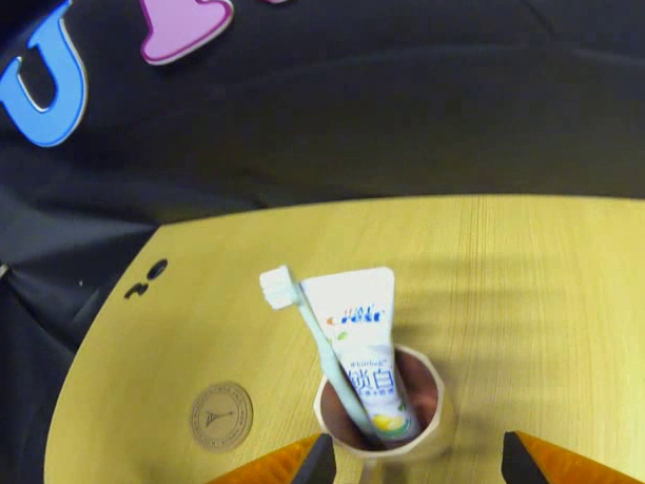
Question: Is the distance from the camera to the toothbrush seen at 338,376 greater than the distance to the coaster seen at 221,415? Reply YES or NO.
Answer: NO

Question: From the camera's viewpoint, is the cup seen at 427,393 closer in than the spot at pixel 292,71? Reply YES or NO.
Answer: YES

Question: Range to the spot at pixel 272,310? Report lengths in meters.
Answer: Approximately 0.406 meters.

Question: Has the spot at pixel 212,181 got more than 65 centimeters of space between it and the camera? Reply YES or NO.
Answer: NO

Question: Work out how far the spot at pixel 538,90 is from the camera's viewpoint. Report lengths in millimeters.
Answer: 239 millimeters, roughly.

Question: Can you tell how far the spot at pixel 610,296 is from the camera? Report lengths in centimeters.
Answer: About 23.6 centimeters.

